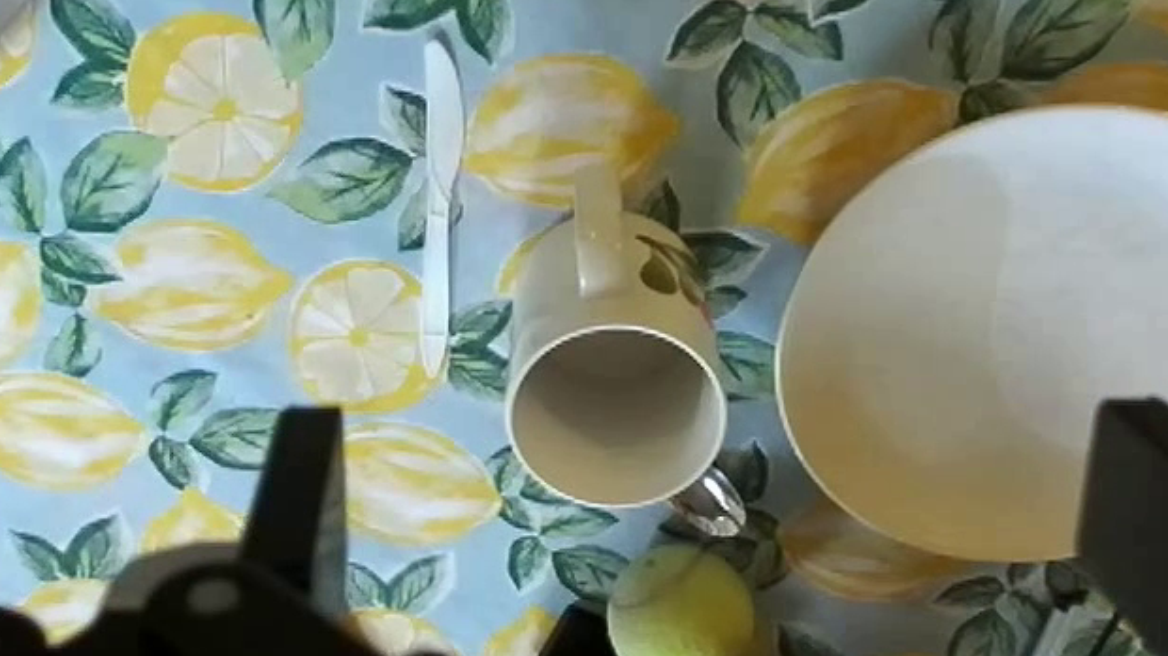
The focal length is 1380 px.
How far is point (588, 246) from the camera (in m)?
0.498
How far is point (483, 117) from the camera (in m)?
0.561
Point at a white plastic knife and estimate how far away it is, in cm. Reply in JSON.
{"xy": [441, 85], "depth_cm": 55.5}
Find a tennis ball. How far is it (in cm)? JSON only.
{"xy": [675, 607], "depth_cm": 61.1}
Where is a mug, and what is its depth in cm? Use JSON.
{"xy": [616, 400], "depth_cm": 58.0}
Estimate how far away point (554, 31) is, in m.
0.542
